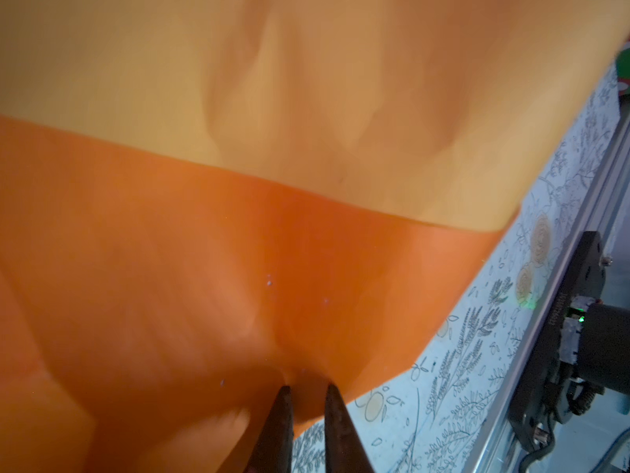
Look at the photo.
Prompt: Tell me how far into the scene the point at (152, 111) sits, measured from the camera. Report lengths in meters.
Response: Depth: 0.064 m.

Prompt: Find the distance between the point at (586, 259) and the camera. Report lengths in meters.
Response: Maybe 0.241 m.

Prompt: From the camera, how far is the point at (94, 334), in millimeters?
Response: It's 63 mm away.

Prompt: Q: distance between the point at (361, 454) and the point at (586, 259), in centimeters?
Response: The distance is about 29.5 cm.

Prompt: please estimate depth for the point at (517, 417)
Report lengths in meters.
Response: Roughly 0.196 m from the viewpoint.

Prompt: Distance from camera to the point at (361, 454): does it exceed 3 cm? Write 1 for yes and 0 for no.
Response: 1

